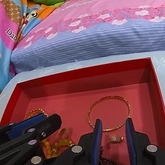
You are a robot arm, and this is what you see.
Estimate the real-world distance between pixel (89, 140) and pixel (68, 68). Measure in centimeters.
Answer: around 22.4 cm
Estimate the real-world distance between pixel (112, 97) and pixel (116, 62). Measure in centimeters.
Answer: around 5.2 cm
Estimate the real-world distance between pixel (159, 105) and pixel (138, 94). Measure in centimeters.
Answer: around 5.2 cm
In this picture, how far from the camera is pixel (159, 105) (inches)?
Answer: around 5.1 in
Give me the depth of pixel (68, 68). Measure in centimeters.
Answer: around 29.9 cm
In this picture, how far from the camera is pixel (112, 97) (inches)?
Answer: around 7.6 in
